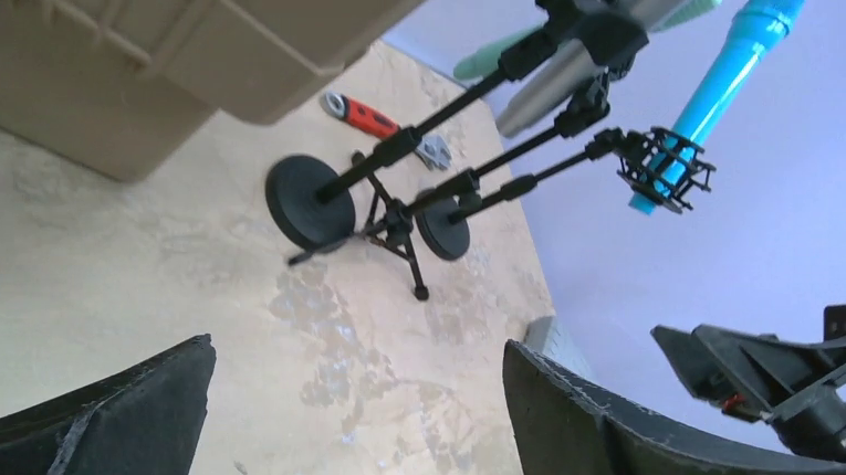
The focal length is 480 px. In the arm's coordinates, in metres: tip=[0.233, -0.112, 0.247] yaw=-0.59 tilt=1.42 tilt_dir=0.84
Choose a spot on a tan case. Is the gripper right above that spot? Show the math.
Tan case: pixel (102, 76)
Going straight down, the gripper lands at: (100, 442)
Error right in the picture ≈ -0.084 m
Error up in the picture ≈ 0.175 m
Picture right, in the arm's axes = (cos(yaw), sin(yaw)) = (cos(-0.59), sin(-0.59)) = (0.831, -0.556)
Picture up, in the arm's axes = (-sin(yaw), cos(yaw)) = (0.556, 0.831)
Move = error right · picture right + error up · picture up = -0.084 · (0.831, -0.556) + 0.175 · (0.556, 0.831) = (0.027, 0.192) m
Goal = tip + move = (0.233, -0.112) + (0.027, 0.192) = (0.260, 0.080) m
Distance to move = √(0.027² + 0.192²) = 0.194 m
Lined up (within 0.02 m)? 0.194 ≥ 0.02, so no
